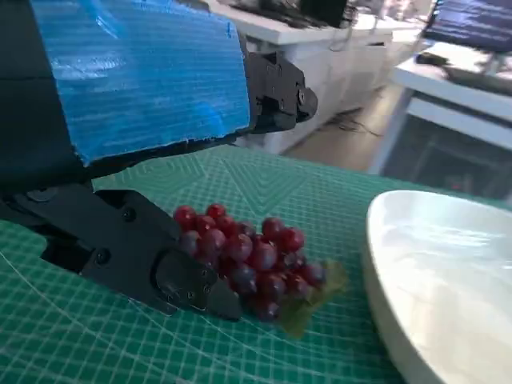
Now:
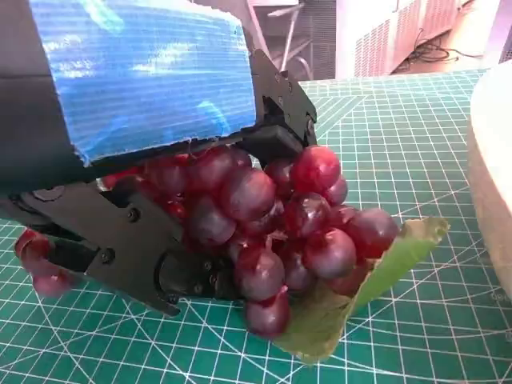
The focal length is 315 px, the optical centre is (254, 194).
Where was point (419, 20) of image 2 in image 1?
[341, 94]
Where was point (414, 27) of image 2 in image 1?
[337, 99]
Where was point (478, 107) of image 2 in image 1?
[366, 217]
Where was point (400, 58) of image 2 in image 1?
[322, 120]
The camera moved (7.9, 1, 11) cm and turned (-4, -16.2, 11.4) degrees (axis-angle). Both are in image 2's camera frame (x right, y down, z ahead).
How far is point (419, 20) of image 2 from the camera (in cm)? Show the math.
Match in image 1: (341, 94)
Lens distortion: small
With the camera's turn undone = (341, 94) rotated by (4, 16.2, -11.4) degrees = (423, 28)
Shift in y = 28 - 20 = 8 px, too small to triangulate
Depth: about 220.4 cm
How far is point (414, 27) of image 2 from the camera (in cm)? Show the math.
Match in image 1: (337, 99)
Lens distortion: small
With the camera's turn undone = (337, 99) rotated by (4, 16.2, -11.4) degrees = (419, 35)
Shift in y = 35 - 27 = 8 px, too small to triangulate
Depth: about 218.0 cm
